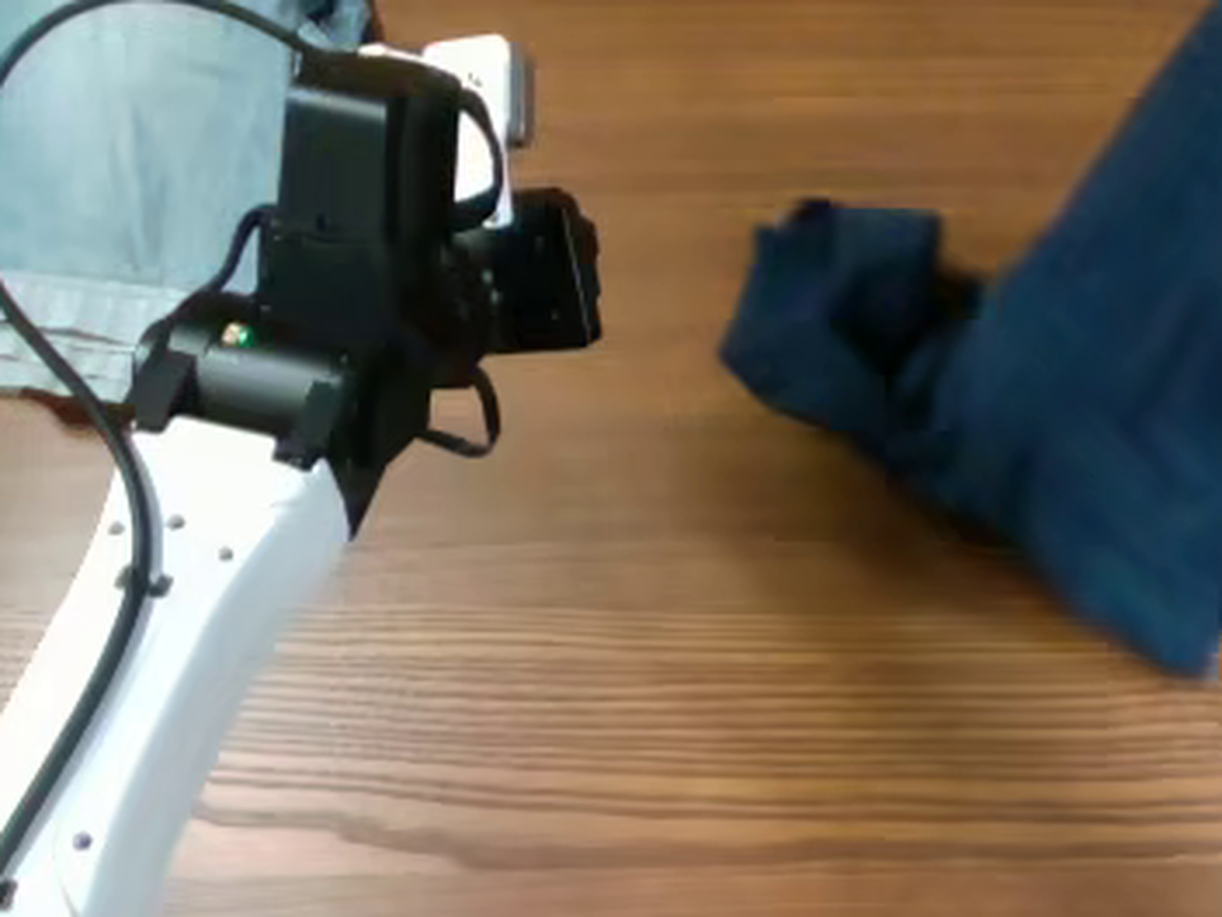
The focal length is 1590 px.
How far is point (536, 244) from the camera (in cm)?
66.1
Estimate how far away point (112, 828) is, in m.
0.427
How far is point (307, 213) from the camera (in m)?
0.545
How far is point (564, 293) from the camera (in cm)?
66.5
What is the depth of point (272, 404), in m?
0.500
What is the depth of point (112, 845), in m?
0.426
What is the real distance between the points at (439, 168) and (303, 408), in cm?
11.6
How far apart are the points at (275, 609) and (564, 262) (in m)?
0.219
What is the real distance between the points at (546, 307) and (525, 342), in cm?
1.9
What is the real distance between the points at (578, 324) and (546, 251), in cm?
3.3
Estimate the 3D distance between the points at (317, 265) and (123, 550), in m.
0.131
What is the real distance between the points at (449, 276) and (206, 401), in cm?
14.1
